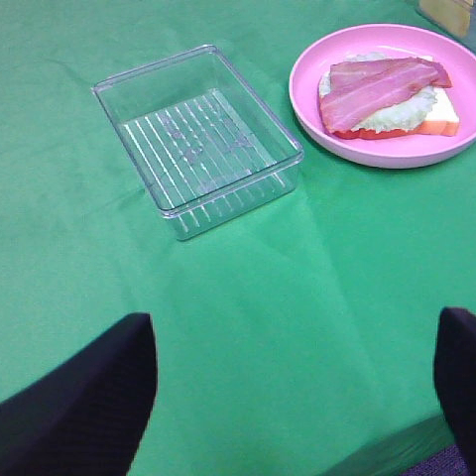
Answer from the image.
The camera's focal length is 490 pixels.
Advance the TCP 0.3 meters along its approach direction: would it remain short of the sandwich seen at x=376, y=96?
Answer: yes
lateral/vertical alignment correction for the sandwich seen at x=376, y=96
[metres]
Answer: 0.088 right, 0.010 up
